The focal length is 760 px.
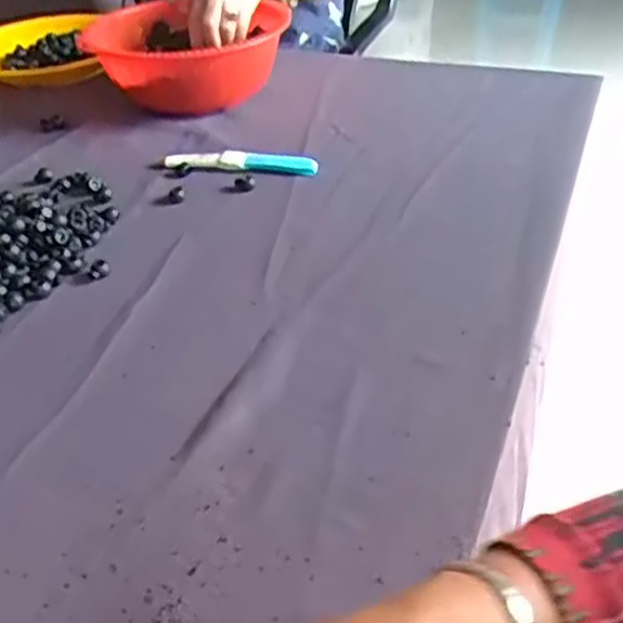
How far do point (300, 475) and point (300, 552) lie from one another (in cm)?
4.9

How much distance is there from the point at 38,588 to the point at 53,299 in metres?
0.26

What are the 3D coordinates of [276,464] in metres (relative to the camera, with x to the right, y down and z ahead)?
(-0.020, 0.090, 0.452)

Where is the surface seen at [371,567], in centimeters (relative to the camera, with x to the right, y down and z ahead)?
(3.1, 13.3, 39.8)

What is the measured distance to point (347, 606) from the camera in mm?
385

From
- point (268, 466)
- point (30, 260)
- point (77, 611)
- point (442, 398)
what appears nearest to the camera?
point (77, 611)

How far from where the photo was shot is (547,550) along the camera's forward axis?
0.953 feet

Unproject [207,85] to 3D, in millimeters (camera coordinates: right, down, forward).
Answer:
(-112, -244, 816)

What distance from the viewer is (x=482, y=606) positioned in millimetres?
265

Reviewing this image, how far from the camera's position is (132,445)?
473 millimetres

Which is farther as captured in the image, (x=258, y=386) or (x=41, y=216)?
(x=41, y=216)

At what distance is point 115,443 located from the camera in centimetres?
47.5

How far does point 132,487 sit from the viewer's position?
0.45 metres

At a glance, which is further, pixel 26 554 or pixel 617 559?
pixel 26 554

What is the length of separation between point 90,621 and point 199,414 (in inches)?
6.12

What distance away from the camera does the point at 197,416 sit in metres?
0.51

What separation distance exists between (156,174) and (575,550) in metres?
0.56

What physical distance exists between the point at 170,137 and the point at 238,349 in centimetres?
35.6

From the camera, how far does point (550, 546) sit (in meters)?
0.29

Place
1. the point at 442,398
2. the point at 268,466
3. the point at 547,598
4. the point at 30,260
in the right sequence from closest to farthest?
1. the point at 547,598
2. the point at 268,466
3. the point at 442,398
4. the point at 30,260

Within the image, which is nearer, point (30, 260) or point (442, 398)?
point (442, 398)

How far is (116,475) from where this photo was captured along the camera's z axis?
454 mm

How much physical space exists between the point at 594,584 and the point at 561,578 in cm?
1.3
